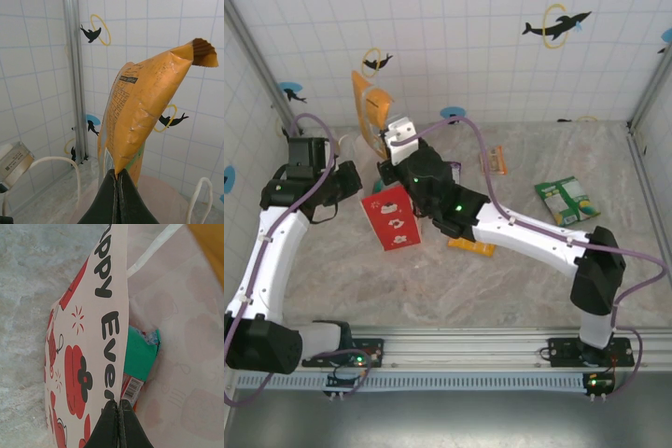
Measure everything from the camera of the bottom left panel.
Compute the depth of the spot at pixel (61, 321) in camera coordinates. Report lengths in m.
Close to 0.183 m.
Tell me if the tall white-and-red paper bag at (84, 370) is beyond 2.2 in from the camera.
Yep.
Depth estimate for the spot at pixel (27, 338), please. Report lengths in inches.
Looks like 12.7 in.
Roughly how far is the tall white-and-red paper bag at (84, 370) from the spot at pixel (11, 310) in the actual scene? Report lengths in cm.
Best guess: 24.7 cm.
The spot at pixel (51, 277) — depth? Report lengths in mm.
Around 362 mm.
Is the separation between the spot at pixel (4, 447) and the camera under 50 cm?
Yep.
